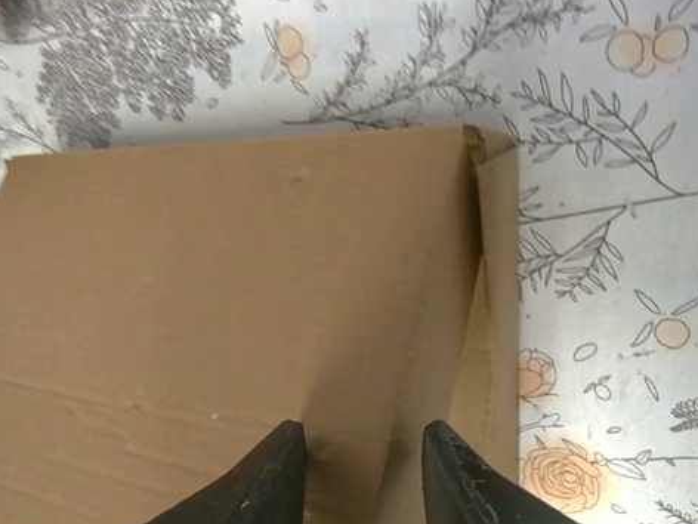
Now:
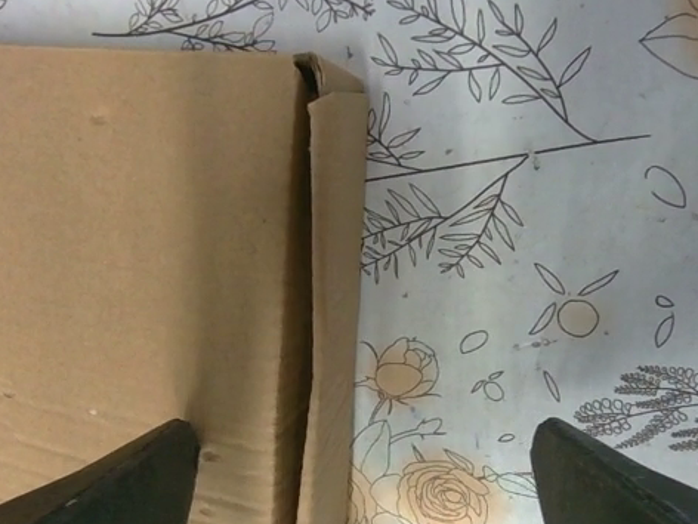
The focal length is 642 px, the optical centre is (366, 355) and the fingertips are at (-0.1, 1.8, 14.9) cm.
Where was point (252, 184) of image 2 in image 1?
[418, 228]
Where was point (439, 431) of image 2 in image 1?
[558, 424]
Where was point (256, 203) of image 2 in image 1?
[422, 240]
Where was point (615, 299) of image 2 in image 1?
out of view
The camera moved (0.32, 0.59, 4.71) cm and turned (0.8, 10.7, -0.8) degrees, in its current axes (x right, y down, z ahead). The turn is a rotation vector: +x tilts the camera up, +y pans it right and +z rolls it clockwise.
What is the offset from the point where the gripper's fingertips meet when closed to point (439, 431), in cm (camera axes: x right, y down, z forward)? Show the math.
Match in image 1: (558, 424)
Lens distortion: small
Corrected for the turn = (558, 424) rotated by (-0.8, -10.7, 0.8) degrees = (432, 432)
Shift in x = 432 - 439 = -7 px, too small to triangulate
Depth ≈ 17.4 cm
Right of the camera = (x - centre x) × depth / focal length = (439 - 366) × 17.4 / 642 = 2.0 cm
Down from the camera = (y - centre y) × depth / focal length = (431 - 355) × 17.4 / 642 = 2.1 cm
Offset = (right, down, depth) - fingertips = (2.0, 2.1, 17.4) - (-0.1, 1.8, 14.9) = (2.1, 0.3, 2.5) cm
Between the fingers? no
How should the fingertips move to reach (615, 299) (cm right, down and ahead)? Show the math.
Match in image 1: out of view, so can't triangulate
Depth ≈ 14.4 cm
Right of the camera = (x - centre x) × depth / focal length = (615 - 366) × 14.4 / 642 = 5.6 cm
Down from the camera = (y - centre y) × depth / focal length = (299 - 355) × 14.4 / 642 = -1.3 cm
Offset = (right, down, depth) - fingertips = (5.6, -1.3, 14.4) - (-0.1, 1.8, 14.9) = (5.7, -3.1, -0.5) cm
Between the fingers? no
